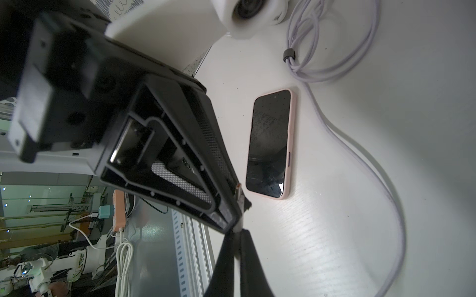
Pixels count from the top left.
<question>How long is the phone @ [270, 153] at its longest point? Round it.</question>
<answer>15 cm end to end.</answer>
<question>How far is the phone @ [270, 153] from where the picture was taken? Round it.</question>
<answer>Estimated at 25 cm.</answer>
